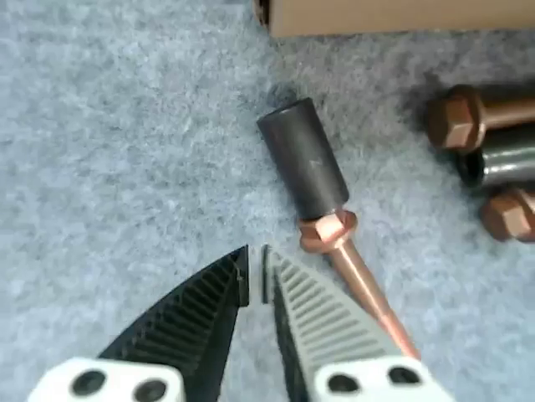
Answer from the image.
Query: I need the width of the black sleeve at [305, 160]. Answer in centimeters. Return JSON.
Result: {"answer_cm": 1.8}
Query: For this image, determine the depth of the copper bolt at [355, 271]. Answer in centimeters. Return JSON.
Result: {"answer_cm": 12.9}
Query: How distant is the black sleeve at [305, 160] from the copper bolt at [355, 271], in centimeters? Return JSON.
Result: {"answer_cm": 4.4}
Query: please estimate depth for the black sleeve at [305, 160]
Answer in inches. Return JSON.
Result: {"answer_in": 4.5}
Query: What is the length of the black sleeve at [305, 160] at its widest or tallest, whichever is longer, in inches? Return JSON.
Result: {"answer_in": 1.4}
